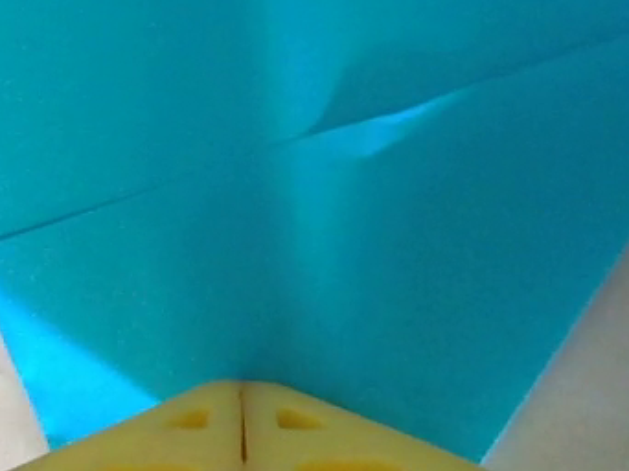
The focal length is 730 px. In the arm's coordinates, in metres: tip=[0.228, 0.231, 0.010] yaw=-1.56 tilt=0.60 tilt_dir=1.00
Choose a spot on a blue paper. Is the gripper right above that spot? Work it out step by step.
Blue paper: at (306, 28)
Where the gripper would land: (248, 414)
Gap right in the picture ≈ 0.009 m
Gap up in the picture ≈ 0.050 m
Picture right, in the arm's axes = (cos(yaw), sin(yaw)) = (cos(-1.56), sin(-1.56)) = (0.011, -1.000)
Picture up, in the arm's axes = (-sin(yaw), cos(yaw)) = (1.000, 0.011)
Move = gap right × picture right + gap up × picture up = 0.009 × (0.011, -1.000) + 0.050 × (1.000, 0.011) = (0.050, -0.008) m
Goal = tip + move = (0.228, 0.231) + (0.050, -0.008) = (0.278, 0.223) m
Distance to move = √(0.050² + (-0.008)²) = 0.051 m
Lined up (within 0.02 m)? 0.051 ≥ 0.02, so no
